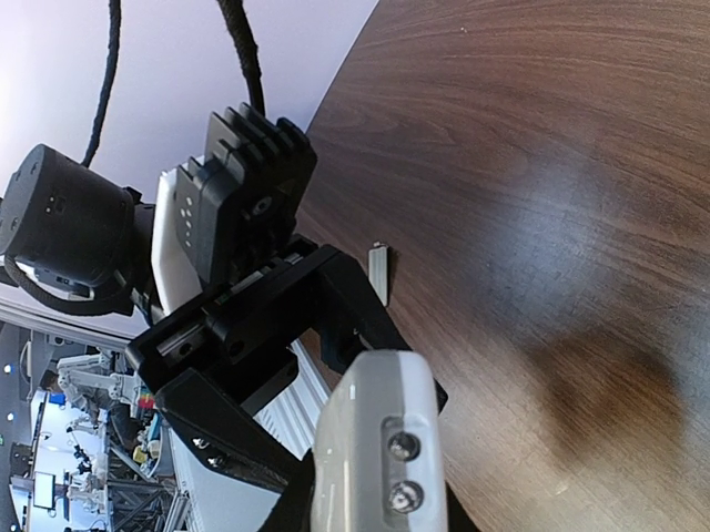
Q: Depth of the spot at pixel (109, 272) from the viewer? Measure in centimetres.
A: 15.7 cm or so.
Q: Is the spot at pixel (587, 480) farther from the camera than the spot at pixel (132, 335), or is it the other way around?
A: The spot at pixel (132, 335) is further away.
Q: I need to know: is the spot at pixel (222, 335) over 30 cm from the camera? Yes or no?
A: no
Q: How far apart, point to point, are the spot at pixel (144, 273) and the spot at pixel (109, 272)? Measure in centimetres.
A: They're about 1.9 cm apart.
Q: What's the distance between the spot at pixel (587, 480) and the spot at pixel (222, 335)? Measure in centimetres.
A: Best guess: 20.9 cm.
